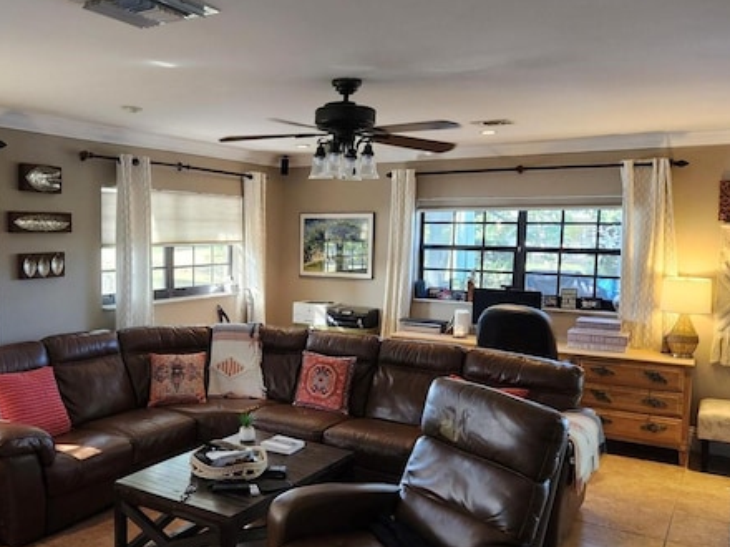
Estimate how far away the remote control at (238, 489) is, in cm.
317.6
